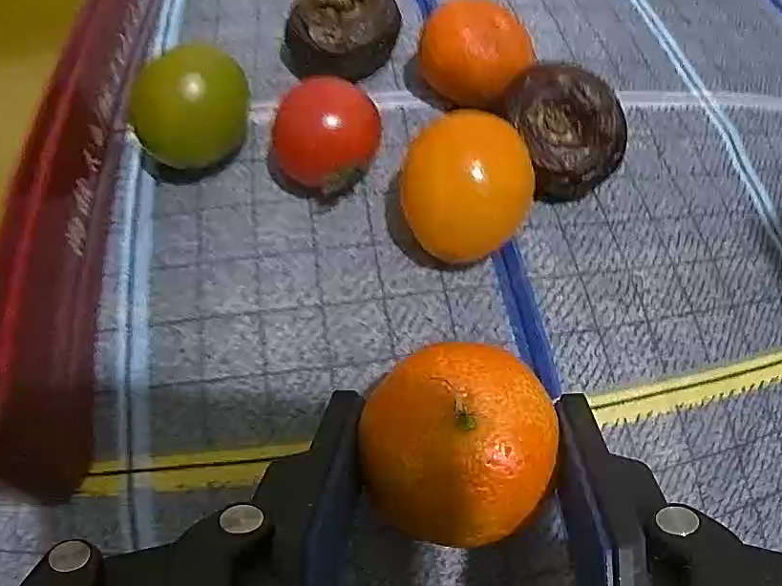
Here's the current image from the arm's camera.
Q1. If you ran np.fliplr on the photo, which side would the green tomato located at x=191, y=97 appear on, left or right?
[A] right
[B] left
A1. [A]

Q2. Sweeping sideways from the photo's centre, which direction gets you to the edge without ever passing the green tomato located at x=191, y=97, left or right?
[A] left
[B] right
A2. [B]

